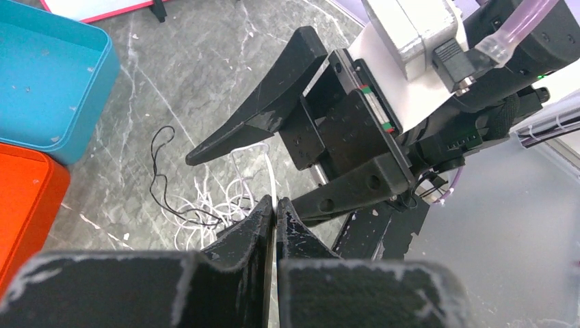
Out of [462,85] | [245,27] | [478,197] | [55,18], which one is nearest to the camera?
[462,85]

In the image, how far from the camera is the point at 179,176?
1.402ft

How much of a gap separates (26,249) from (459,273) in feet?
2.065

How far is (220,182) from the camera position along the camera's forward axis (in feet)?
1.452

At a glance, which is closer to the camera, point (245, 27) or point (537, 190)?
point (245, 27)

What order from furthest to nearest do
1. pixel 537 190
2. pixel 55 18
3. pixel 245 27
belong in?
pixel 537 190
pixel 245 27
pixel 55 18

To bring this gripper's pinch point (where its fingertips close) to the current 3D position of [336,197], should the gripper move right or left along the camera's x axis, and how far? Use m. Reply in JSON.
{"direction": "right", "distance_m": 0.032}

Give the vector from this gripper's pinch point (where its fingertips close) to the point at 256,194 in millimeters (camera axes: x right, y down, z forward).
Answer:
(-45, 26, 304)

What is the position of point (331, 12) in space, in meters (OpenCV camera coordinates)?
(0.089, -0.325, 0.622)

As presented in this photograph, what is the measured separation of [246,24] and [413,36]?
50.1 cm

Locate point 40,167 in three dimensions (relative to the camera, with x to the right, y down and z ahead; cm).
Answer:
(-32.1, 0.3, 37.6)

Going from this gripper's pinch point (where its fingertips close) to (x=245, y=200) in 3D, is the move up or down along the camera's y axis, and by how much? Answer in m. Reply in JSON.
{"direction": "down", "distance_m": 0.035}

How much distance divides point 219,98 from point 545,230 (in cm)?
71.1

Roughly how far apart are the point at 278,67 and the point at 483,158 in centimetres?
61.6

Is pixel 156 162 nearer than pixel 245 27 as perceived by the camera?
Yes

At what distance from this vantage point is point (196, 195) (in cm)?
42.7

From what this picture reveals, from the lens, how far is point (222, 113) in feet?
1.568

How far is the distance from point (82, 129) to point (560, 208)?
0.925 m

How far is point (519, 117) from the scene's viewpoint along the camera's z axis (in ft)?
0.820

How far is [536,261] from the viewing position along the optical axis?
0.581 m

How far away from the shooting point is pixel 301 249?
8.0 centimetres

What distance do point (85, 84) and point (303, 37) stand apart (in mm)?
407

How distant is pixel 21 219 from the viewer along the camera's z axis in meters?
0.354

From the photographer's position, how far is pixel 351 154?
0.178 meters

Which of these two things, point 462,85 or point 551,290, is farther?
point 551,290

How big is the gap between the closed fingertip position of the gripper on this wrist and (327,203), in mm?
36

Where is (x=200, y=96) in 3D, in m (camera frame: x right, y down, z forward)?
(-0.144, -0.111, 0.475)
